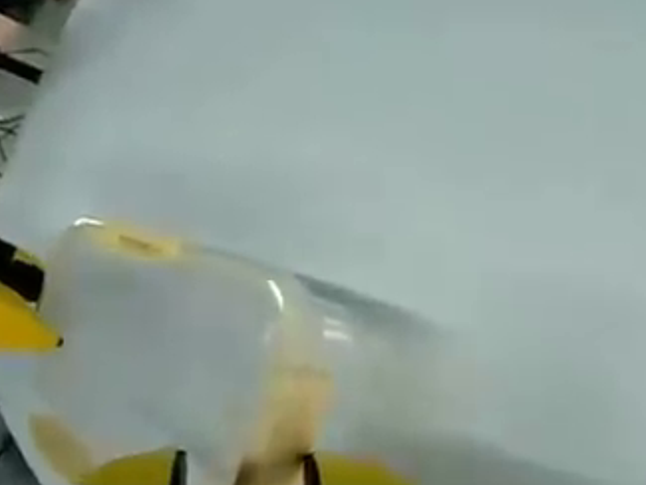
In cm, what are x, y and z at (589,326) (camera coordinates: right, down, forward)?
(10.2, 2.8, 13.3)

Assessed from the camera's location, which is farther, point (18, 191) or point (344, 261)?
point (18, 191)

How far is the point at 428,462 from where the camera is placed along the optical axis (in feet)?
0.490

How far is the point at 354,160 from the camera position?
0.206m

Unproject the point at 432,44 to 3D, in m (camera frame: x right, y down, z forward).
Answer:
(0.061, -0.103, 0.199)

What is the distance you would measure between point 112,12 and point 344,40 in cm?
45.5

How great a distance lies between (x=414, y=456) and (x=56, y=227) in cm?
40.8

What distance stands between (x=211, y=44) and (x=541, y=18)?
245 millimetres

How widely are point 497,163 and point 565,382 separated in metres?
0.092

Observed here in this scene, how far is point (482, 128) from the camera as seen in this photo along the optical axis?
0.176m

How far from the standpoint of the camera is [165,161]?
0.294 meters

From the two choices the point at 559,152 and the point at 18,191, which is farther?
the point at 18,191

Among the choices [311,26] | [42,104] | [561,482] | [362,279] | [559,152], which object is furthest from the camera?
[42,104]

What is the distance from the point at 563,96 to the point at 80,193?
1.334 feet

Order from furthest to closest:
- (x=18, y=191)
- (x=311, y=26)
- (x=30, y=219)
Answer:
(x=18, y=191) → (x=30, y=219) → (x=311, y=26)

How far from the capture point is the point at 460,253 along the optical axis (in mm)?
168

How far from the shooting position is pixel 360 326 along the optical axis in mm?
182

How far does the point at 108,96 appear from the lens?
0.393m

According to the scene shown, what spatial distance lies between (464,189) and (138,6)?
0.471 meters

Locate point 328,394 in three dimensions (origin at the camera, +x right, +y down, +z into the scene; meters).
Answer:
(0.004, 0.067, 0.180)

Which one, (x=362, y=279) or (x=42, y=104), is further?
(x=42, y=104)

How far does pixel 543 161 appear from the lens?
158 mm

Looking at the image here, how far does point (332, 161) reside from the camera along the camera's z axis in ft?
0.700
